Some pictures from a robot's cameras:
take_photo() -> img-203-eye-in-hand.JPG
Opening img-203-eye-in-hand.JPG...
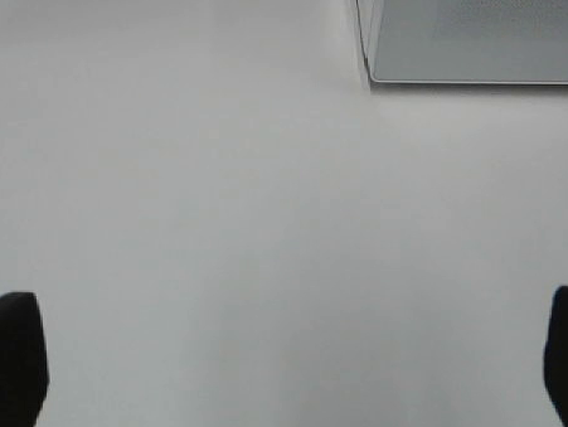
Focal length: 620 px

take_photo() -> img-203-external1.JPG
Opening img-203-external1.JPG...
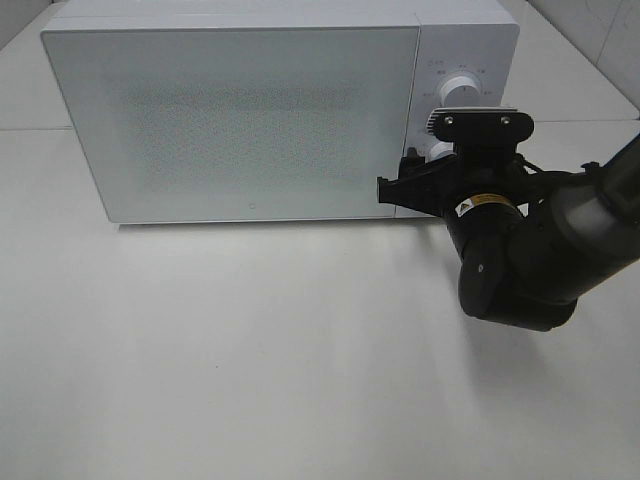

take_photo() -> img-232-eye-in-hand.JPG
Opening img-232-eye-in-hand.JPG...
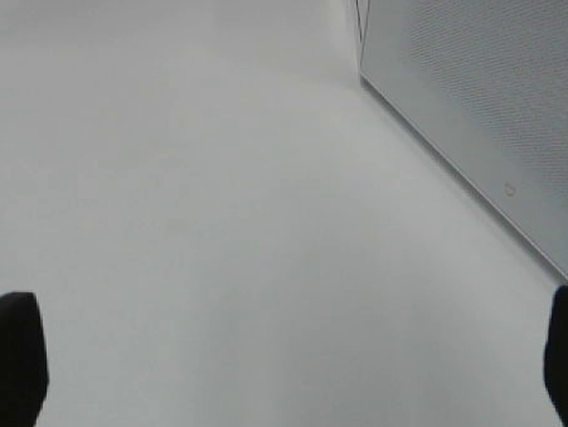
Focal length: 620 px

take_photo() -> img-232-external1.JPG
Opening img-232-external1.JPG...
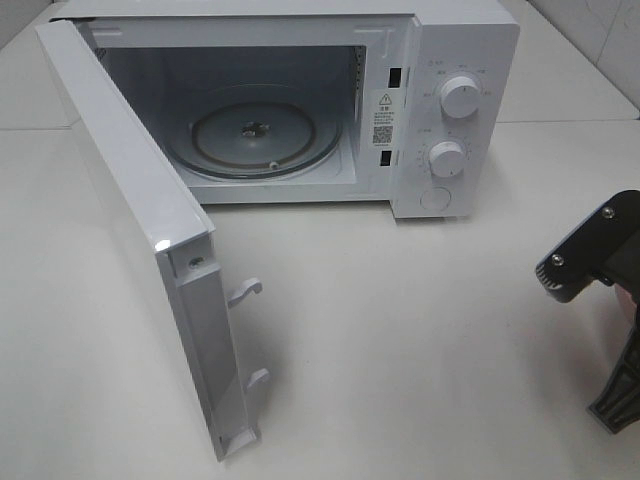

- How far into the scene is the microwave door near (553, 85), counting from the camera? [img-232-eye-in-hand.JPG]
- 34.4 cm.
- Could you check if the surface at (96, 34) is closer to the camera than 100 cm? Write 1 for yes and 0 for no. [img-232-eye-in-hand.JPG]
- 1
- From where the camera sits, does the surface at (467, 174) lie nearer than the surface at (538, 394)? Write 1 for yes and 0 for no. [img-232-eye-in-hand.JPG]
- 0
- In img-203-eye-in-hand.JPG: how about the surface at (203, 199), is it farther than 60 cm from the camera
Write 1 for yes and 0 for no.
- 0
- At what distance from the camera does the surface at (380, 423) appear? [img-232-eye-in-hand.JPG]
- 35.1 cm.
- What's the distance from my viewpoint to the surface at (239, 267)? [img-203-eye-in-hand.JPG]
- 41.5 cm.
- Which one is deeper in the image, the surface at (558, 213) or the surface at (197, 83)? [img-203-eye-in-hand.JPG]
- The surface at (197, 83).
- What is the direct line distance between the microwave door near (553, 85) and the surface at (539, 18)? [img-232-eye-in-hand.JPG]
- 3.8 cm.
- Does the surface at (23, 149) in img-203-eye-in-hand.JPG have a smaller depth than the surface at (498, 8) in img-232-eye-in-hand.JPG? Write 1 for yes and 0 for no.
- 0
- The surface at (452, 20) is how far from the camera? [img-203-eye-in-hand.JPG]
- 46.8 cm.
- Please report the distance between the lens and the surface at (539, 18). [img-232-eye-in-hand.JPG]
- 33.4 cm.
